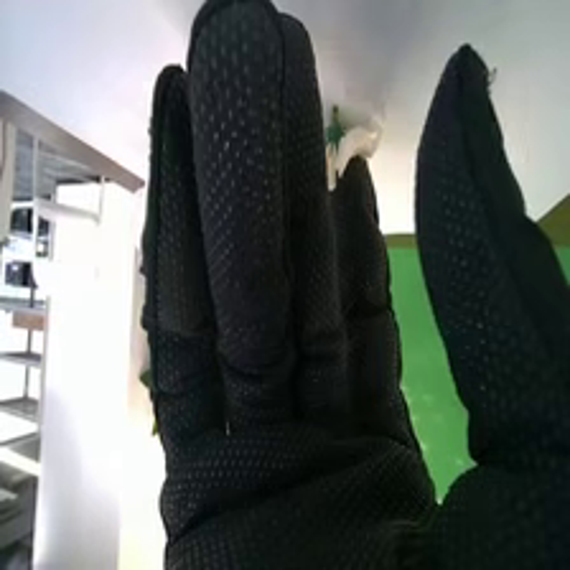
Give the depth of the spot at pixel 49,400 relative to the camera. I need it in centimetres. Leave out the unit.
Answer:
288.9
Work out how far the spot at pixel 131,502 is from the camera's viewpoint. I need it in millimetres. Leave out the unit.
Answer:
2769
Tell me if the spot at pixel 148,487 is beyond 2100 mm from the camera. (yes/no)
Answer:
yes
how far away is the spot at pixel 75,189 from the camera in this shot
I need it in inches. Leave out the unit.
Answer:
112.3
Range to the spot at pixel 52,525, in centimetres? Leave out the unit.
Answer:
279.8
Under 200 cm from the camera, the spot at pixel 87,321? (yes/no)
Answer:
no
